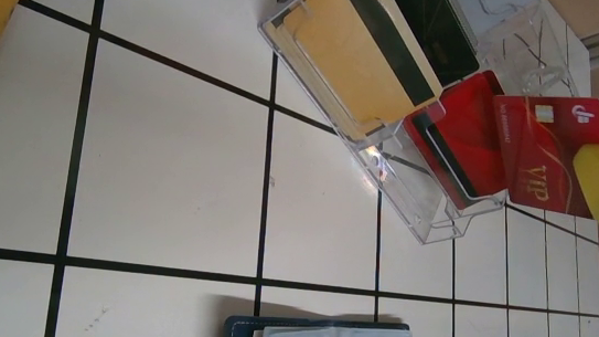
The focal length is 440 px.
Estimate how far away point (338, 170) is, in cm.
27.9
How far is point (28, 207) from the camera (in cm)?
16.7
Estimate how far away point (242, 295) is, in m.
0.225
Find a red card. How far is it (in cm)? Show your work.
Position in the image: (544, 129)
Endpoints: (546, 209), (549, 97)
Size in the image = √((549 - 546)² + (209 - 97)²) = 112 px
Physical size ≈ 6.2 cm
Distance from the camera = focal length × physical size / size in the image = 440 × 6.2 / 112 = 24.4 cm
